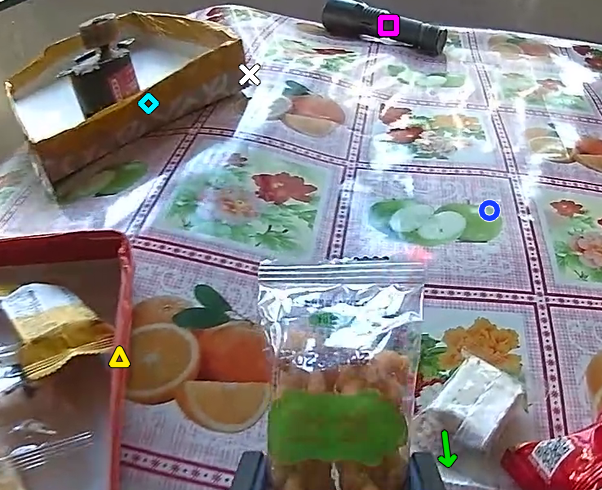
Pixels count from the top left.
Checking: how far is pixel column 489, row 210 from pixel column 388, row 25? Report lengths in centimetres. 34.3 cm
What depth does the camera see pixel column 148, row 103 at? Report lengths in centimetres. 35.9 cm
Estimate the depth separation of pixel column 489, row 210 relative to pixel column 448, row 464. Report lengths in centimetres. 12.4 cm
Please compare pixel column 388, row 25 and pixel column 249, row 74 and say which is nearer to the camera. pixel column 249, row 74
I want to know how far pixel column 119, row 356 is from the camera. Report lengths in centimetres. 19.5 cm
